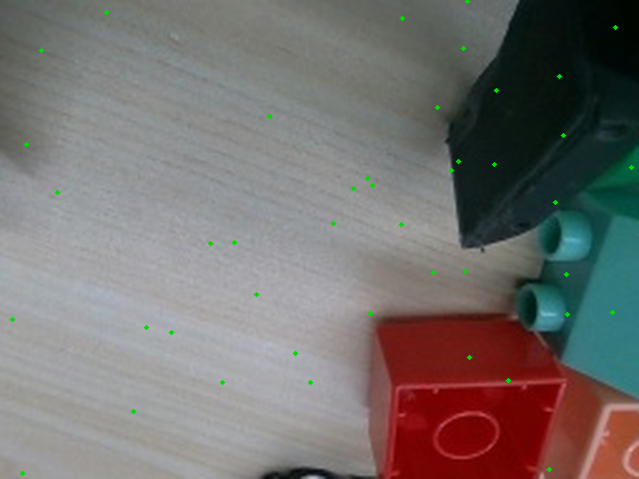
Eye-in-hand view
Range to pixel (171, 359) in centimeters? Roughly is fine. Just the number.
12
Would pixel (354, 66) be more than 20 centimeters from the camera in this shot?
No.
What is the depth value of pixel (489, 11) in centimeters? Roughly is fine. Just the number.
9
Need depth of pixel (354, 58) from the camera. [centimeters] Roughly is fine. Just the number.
10
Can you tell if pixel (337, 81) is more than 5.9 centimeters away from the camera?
Yes.
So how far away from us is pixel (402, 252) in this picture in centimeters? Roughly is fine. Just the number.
11
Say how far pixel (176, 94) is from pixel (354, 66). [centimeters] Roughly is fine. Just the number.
3
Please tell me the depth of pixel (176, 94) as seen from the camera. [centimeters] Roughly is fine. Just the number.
10
